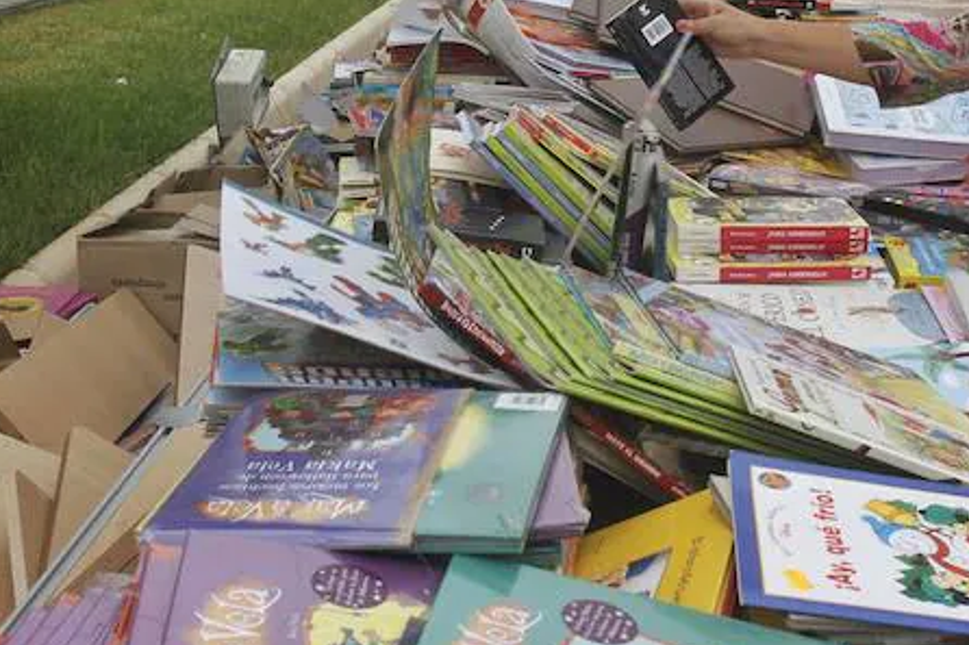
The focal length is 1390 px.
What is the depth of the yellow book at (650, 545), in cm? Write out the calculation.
Endpoints: (565, 563), (733, 562)
Physical size ≈ 16.5 cm
Size in pixels = √((733 − 565)² + (563 − 562)²) = 168 px
Depth = focal length × physical size / size in pixels = 1390 × 16.5 / 168 = 136.5 cm
